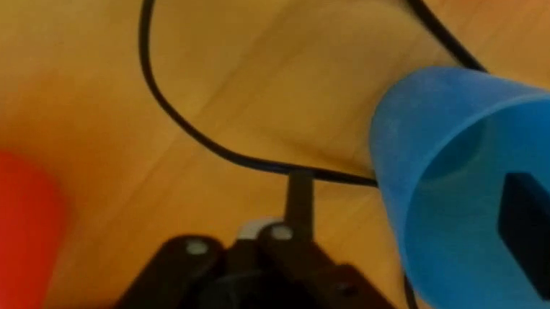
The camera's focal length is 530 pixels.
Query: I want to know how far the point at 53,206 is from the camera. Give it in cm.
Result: It's about 21.6cm away.
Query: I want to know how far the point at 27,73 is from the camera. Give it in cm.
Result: It's about 20.8cm away.
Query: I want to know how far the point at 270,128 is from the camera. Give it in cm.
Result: It's about 22.4cm away.
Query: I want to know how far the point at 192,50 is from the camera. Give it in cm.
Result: It's about 20.9cm away.
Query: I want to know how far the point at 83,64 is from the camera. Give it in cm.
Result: It's about 20.8cm away.
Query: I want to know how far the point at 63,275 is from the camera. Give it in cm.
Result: It's about 24.3cm away.
